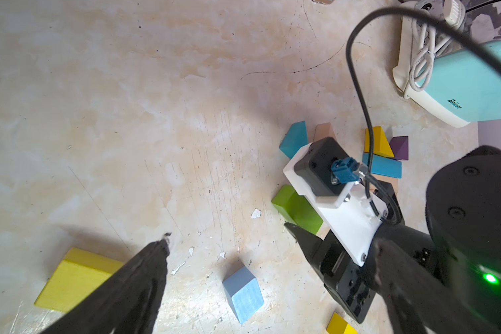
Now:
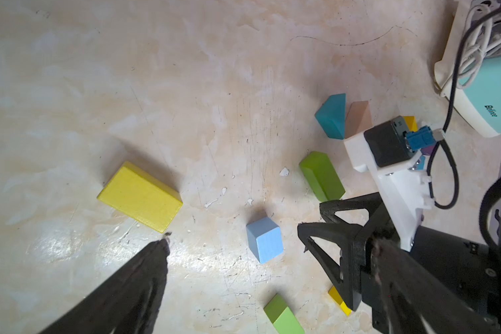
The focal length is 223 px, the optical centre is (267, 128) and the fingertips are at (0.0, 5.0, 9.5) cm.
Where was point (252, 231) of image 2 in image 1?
[227, 288]
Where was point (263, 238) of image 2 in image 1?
[239, 294]
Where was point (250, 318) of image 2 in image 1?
out of view
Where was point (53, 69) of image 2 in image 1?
out of view
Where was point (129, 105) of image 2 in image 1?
[70, 187]
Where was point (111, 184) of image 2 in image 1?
[50, 283]
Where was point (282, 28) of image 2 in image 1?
[230, 69]
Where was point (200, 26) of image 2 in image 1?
[140, 87]
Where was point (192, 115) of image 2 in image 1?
[143, 180]
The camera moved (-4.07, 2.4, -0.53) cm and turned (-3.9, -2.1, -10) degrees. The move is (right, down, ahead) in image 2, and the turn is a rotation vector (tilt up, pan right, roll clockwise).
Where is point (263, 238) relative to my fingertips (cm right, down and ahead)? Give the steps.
Same point in image 1: (239, 294)
Lens distortion: small
Without the rotation = (239, 294) rotated by (3.9, 2.1, 10) degrees = (223, 265)
Shift in x = 223 - 263 = -40 px
Pixels from centre = 223 - 267 = -44 px
Depth = (focal length · move right - pixels from centre · move ahead) / shift = (223 · (-4.07) - (-44) · (-0.53)) / (-40) = (-907.61 - 23.32) / (-40) = -930.93 / (-40) = 23.3 cm
Right of the camera ≈ -0.4 cm
Down from the camera ≈ 10.7 cm
Offset = (right, down, depth) - fingertips = (-0.4, 10.7, 23.3) - (0.0, 5.0, 9.5) = (-0.4, 5.7, 13.8) cm
Between the fingers? no
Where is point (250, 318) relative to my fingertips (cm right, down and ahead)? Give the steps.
Same point in image 1: out of view, so can't triangulate
Depth ≈ 27.1 cm
Right of the camera ≈ -2.0 cm
Down from the camera ≈ 21.6 cm
Offset = (right, down, depth) - fingertips = (-2.0, 21.6, 27.1) - (0.0, 5.0, 9.5) = (-2.0, 16.6, 17.6) cm
Between the fingers? no
